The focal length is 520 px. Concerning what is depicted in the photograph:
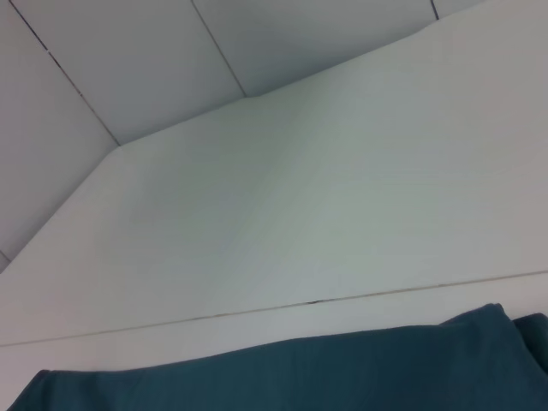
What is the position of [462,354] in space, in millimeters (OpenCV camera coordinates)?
(111, 89, 316)

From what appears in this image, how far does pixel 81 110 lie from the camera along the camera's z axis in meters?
1.17

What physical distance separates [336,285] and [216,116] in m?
0.65

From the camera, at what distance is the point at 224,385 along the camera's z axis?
430mm

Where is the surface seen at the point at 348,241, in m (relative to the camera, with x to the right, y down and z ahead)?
(0.069, 0.034, 0.515)

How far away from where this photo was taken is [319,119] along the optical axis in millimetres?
785

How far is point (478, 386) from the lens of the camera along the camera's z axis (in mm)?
301

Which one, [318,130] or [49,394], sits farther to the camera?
[318,130]

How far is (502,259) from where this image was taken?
0.40 meters

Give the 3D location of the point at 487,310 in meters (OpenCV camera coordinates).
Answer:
(0.132, 0.065, 0.330)

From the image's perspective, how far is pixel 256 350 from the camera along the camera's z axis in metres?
0.42

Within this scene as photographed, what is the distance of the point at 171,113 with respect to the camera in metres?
1.12

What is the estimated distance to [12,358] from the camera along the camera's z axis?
0.68 meters

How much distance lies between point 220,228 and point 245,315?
18.9cm

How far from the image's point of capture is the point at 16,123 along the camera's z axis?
1.04m

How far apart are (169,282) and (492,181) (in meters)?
0.38

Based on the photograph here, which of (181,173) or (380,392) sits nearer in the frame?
(380,392)

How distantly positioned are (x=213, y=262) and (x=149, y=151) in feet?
1.77

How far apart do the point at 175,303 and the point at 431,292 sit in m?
0.29

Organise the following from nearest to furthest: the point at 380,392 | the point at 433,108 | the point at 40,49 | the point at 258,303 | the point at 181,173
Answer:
the point at 380,392 → the point at 258,303 → the point at 433,108 → the point at 181,173 → the point at 40,49

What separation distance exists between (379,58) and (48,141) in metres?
0.70

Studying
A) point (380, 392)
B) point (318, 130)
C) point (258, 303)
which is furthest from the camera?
point (318, 130)

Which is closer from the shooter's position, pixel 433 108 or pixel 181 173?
pixel 433 108
